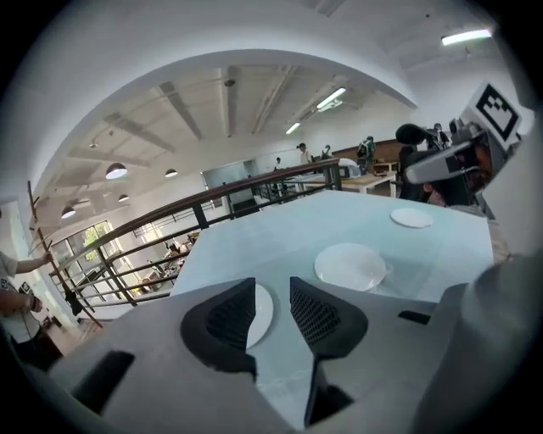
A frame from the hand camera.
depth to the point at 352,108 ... 3244 mm
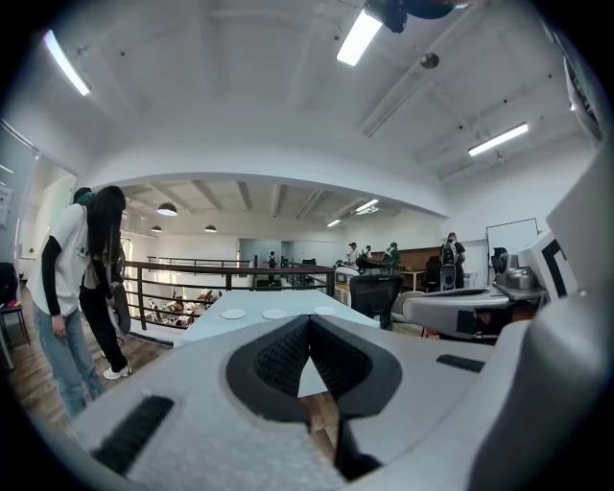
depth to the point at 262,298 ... 1198 mm
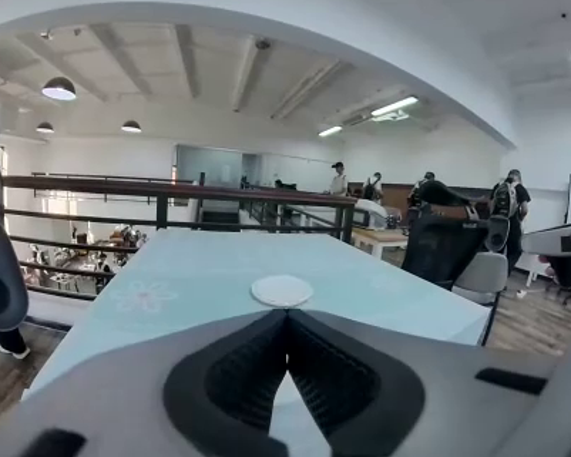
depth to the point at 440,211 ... 3831 mm
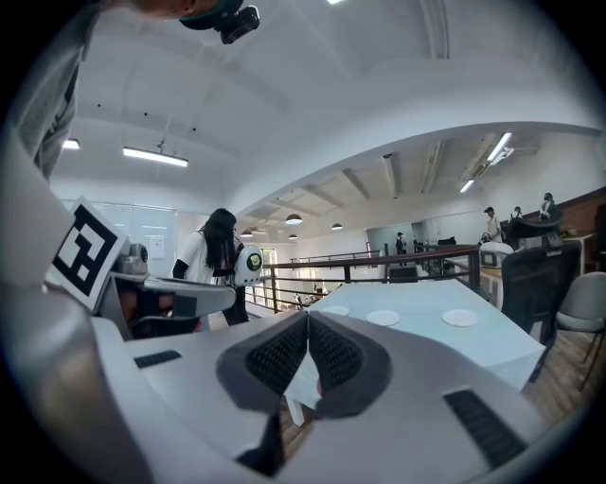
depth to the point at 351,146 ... 1439 mm
